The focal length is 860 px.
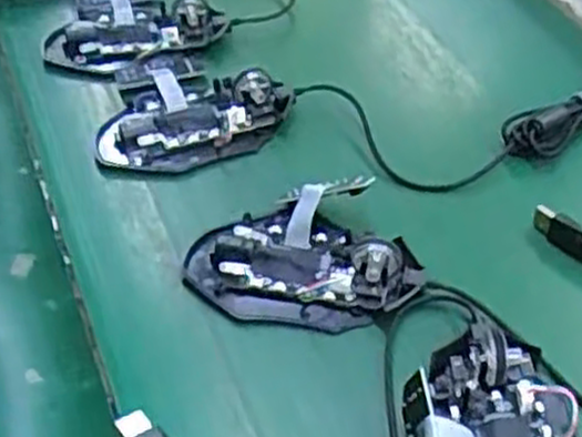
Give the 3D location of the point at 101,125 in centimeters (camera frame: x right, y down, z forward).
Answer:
(-11.1, -5.5, 52.5)

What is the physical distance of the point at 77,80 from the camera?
0.566 meters

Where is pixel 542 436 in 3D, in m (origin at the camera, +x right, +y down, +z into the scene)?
(0.109, 0.094, 0.361)

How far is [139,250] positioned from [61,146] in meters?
0.093

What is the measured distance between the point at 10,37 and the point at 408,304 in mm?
340

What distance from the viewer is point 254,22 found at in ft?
1.987

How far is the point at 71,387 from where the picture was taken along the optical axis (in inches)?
15.52

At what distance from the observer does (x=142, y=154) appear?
503 mm

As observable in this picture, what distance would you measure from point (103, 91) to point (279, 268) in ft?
0.636

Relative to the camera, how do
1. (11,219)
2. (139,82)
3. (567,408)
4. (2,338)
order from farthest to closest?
(139,82), (11,219), (2,338), (567,408)

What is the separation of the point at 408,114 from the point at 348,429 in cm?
26.4

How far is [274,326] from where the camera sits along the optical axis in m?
0.420

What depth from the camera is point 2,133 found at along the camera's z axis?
52.9 centimetres

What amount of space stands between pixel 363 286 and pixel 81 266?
0.491ft

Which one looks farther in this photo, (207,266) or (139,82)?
(139,82)

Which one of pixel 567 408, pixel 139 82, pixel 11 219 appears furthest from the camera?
pixel 139 82

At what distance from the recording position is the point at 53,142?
518 millimetres

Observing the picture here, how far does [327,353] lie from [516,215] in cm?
14.1

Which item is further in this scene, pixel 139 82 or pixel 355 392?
pixel 139 82

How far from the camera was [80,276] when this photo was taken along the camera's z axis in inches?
17.92

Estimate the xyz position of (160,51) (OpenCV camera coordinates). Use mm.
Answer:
(-84, -108, 575)

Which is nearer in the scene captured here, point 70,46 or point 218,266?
point 218,266

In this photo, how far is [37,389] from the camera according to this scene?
0.394m
